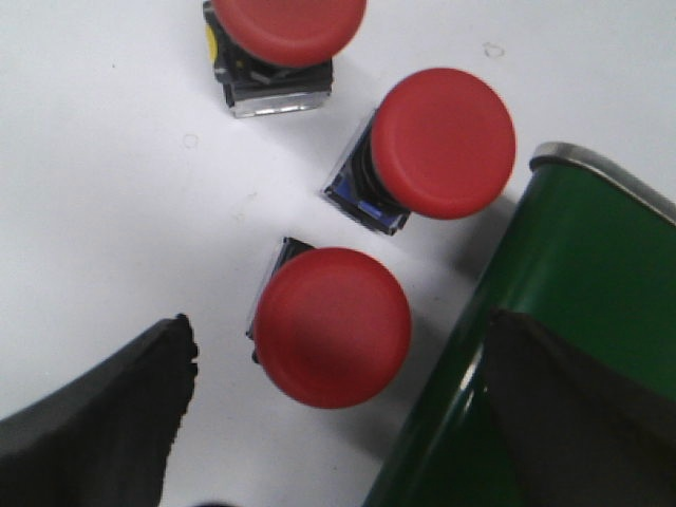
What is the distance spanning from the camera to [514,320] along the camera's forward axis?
0.109 metres

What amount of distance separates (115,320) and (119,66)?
90 mm

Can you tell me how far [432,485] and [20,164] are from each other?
0.166 metres

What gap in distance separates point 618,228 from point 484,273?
3.9 cm

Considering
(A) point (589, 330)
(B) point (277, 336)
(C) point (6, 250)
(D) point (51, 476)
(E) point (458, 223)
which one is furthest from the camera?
(E) point (458, 223)

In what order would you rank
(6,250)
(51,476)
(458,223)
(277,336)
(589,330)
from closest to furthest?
(51,476)
(277,336)
(589,330)
(6,250)
(458,223)

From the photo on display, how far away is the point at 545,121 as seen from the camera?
22.0 centimetres

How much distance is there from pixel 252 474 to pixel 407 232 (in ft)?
0.353

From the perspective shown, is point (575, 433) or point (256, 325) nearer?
point (575, 433)

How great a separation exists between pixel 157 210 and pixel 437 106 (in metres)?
0.109

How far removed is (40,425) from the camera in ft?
0.230

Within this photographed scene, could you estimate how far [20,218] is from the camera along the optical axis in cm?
17.8

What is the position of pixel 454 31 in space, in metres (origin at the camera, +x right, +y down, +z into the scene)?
(0.047, -0.081, 0.213)

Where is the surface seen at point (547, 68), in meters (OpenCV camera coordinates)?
(0.088, -0.069, 0.221)

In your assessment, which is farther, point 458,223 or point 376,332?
point 458,223

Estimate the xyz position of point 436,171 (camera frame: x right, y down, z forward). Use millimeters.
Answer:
(25, -15, 131)

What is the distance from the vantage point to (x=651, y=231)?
0.148 m

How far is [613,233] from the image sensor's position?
0.146 metres

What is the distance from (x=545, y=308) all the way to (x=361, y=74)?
0.374ft

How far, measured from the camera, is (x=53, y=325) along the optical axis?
7.07 inches

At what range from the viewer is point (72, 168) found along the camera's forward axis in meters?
0.182

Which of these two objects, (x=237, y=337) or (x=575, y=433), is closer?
(x=575, y=433)

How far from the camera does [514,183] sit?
217mm
